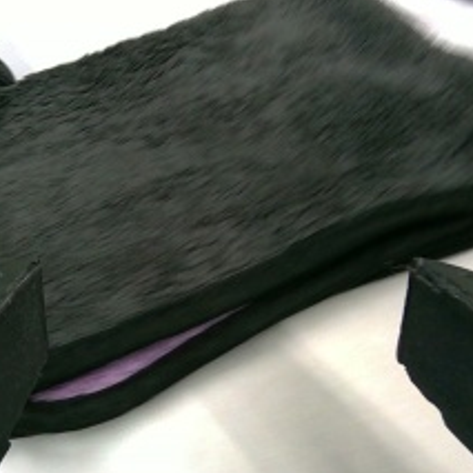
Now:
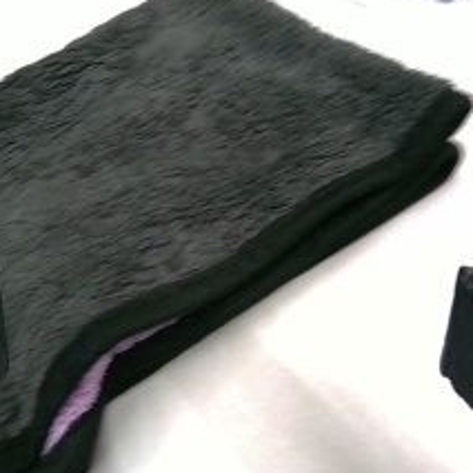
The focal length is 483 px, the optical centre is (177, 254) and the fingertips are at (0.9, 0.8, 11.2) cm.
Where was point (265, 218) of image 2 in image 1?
[324, 219]
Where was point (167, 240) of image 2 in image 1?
[215, 239]
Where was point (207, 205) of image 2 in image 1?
[265, 201]
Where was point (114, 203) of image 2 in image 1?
[173, 183]
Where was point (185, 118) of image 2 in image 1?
[264, 108]
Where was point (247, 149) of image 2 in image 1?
[321, 151]
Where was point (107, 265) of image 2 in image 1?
[154, 265]
